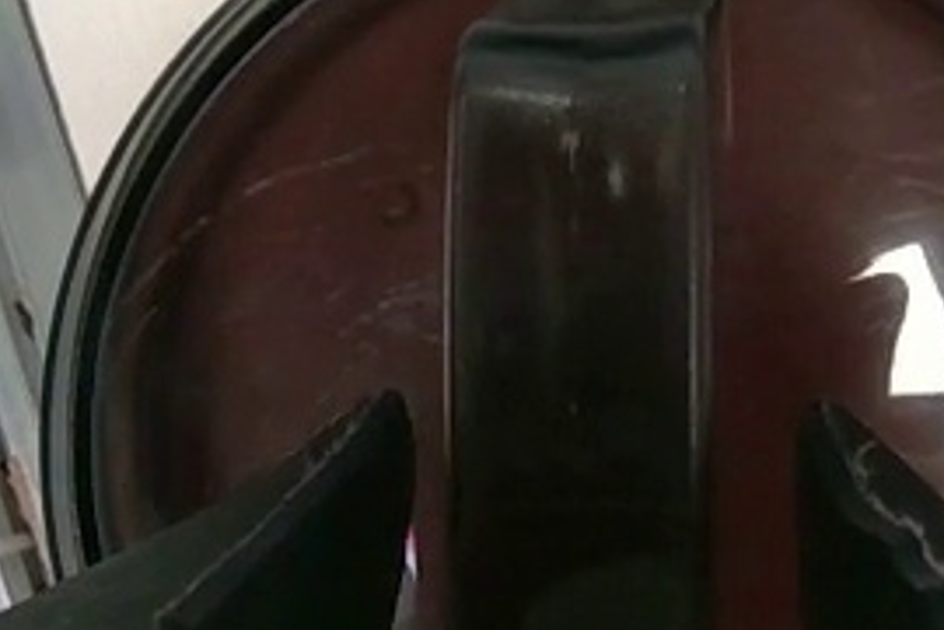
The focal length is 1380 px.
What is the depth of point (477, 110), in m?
0.129
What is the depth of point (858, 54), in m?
0.158
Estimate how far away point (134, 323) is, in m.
0.170
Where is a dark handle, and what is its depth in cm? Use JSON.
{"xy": [582, 85], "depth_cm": 12.9}
